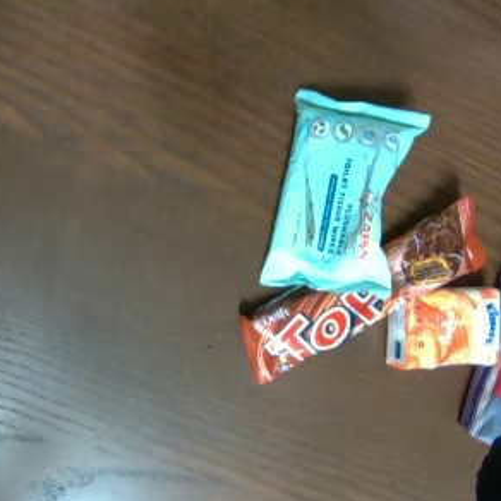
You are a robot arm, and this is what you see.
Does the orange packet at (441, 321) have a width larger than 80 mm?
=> nope
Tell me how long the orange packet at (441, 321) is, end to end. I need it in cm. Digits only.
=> 7.4
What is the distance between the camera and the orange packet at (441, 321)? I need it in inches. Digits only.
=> 14.6
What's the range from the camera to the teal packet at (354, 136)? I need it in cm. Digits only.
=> 34.6
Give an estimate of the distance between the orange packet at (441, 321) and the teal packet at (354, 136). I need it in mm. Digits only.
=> 137
